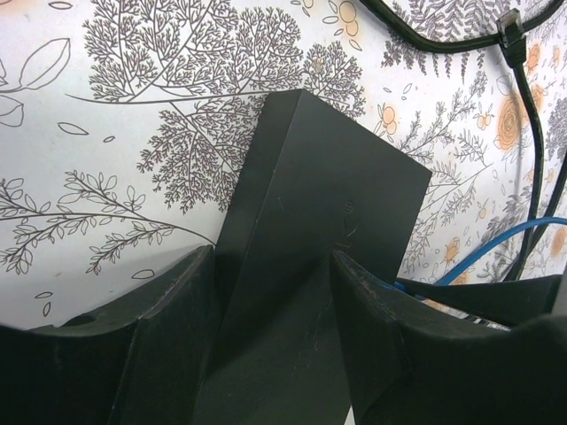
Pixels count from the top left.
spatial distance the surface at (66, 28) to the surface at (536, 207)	15.5 inches
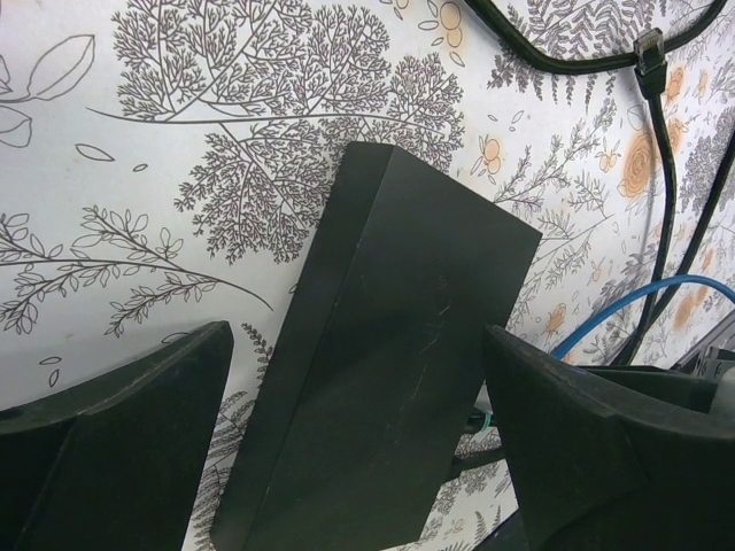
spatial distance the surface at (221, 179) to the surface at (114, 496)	3.5 inches
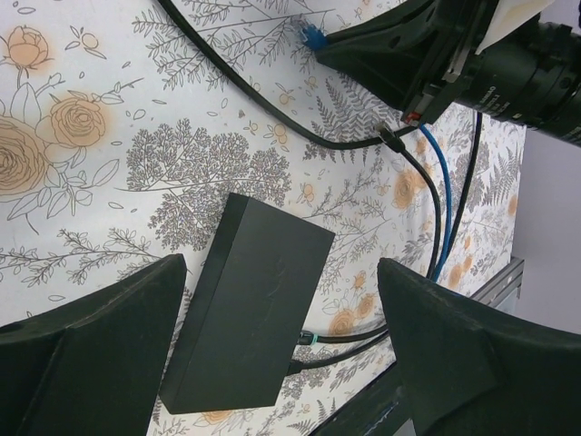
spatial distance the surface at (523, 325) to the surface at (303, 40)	10.3 inches
